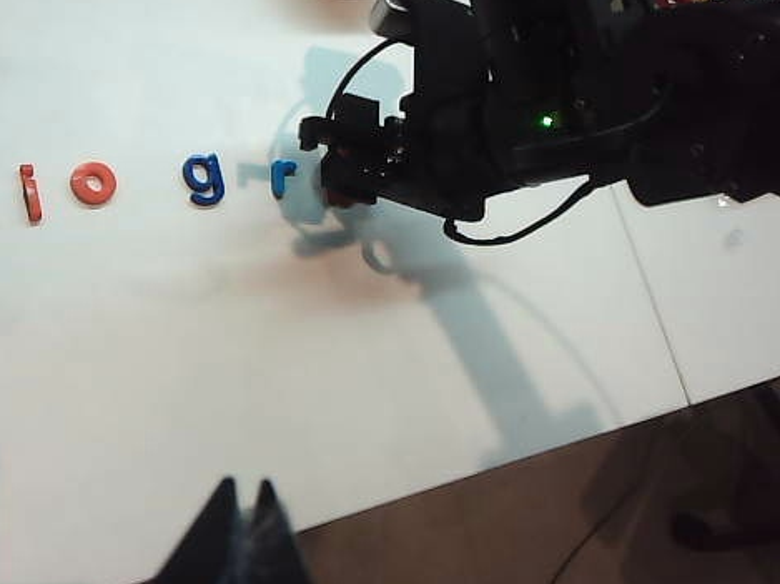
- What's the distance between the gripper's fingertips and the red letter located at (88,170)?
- 0.36 meters
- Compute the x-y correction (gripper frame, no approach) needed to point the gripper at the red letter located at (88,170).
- left 0.13 meters, down 0.11 meters
